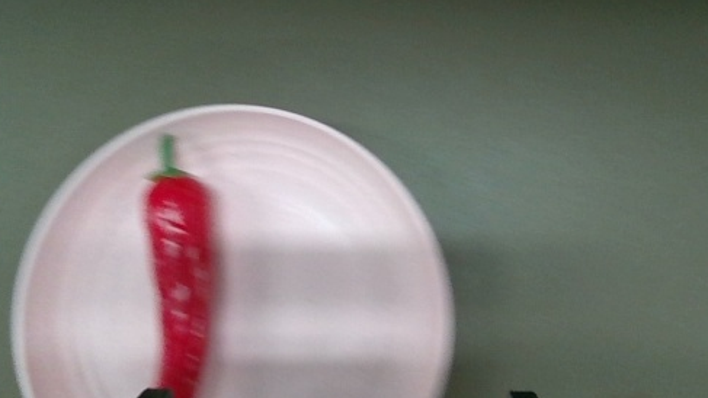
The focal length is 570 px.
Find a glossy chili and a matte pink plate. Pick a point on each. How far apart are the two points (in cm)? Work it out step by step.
Glossy chili: at (180, 285), depth ~ 26.3 cm
Matte pink plate: at (343, 270), depth ~ 27.8 cm
Difference in the image plane ~ 7.6 cm
Depth difference = 27.8 - 26.3 = 1.5 cm
Distance = sqrt(difference in the image plane**2 + depth difference**2) = sqrt(7.6**2 + 1.5**2) = 7.7 cm
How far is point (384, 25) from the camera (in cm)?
29.5
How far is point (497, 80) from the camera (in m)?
0.291
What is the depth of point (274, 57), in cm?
29.4
